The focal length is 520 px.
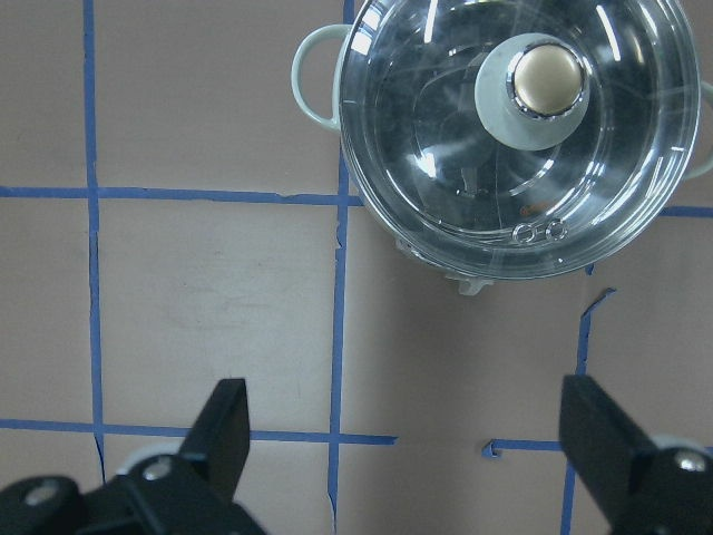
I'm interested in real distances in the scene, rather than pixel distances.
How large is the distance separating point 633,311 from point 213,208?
16.50 inches

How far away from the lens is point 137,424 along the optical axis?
20.87 inches

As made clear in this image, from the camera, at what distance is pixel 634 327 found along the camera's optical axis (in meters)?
0.51

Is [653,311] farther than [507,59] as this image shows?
Yes

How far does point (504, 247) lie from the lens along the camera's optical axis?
366 millimetres

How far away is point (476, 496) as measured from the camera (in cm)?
53.3

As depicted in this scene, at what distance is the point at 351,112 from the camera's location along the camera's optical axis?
1.152 feet

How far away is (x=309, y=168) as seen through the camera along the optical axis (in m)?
0.50

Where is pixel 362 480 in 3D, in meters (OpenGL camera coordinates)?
(-0.003, -0.220, -0.534)

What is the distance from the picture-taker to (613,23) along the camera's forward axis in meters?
0.35

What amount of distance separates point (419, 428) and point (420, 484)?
60 millimetres

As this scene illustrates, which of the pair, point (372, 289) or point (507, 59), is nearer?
point (507, 59)

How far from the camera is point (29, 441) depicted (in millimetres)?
534

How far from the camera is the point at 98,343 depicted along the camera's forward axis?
20.48 inches

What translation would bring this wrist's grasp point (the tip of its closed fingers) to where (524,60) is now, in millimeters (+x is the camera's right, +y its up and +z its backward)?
(75, 150, -124)

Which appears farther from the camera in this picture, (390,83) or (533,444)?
(533,444)

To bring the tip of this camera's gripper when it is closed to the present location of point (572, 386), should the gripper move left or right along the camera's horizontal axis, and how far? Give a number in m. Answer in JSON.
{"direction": "right", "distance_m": 0.043}

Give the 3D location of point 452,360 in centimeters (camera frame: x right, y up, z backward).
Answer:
(8.6, -9.4, -51.7)

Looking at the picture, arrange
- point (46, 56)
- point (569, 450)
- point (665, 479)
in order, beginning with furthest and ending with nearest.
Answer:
point (46, 56)
point (569, 450)
point (665, 479)

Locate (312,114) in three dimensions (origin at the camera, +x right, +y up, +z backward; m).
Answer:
(-0.037, 0.106, -0.364)

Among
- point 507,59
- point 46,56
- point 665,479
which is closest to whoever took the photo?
point 665,479

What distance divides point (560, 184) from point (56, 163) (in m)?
0.46

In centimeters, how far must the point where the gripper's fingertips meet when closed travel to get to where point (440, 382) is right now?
37.4

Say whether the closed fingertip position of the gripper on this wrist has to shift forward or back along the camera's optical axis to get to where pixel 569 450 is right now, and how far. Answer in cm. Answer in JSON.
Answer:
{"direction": "back", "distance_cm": 2.1}

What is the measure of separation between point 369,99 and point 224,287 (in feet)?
0.82

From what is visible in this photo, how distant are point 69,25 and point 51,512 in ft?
1.72

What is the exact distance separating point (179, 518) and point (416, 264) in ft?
1.42
